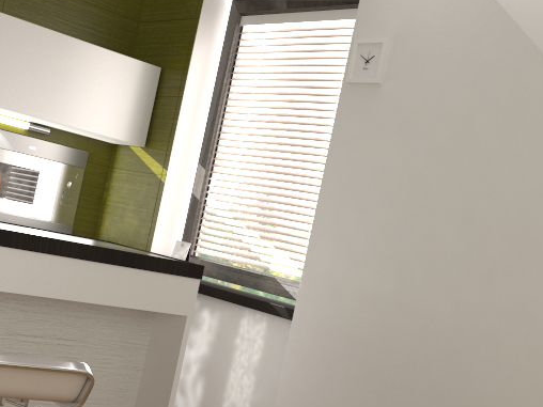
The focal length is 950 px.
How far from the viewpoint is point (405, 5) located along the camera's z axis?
12.2ft

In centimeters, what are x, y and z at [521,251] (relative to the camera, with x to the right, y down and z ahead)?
(82, 16, 313)

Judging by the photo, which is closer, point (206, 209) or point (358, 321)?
point (358, 321)

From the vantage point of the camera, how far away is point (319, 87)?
14.6ft

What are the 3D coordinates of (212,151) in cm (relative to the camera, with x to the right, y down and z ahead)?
(-31, -27, 492)

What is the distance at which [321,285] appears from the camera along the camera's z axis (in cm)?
377

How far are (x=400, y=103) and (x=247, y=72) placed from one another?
1.40 meters

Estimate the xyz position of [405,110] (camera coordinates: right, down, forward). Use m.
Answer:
(0.51, -0.35, 3.62)

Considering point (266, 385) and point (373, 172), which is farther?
point (266, 385)

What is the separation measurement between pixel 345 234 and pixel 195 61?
164 centimetres

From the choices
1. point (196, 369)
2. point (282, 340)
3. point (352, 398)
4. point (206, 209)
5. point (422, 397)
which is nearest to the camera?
point (422, 397)

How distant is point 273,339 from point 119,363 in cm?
78

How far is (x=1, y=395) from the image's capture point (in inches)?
95.3

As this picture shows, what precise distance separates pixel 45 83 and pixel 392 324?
86.5 inches

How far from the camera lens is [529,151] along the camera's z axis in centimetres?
318

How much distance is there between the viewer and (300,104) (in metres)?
13.3

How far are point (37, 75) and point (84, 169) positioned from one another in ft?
2.44

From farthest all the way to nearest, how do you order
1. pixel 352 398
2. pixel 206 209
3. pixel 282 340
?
pixel 206 209, pixel 282 340, pixel 352 398

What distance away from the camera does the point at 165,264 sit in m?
3.40

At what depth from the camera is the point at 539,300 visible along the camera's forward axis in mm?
3041

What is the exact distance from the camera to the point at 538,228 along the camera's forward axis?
10.2 feet

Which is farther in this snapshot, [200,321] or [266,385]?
[200,321]

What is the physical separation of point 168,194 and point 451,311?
80.4 inches
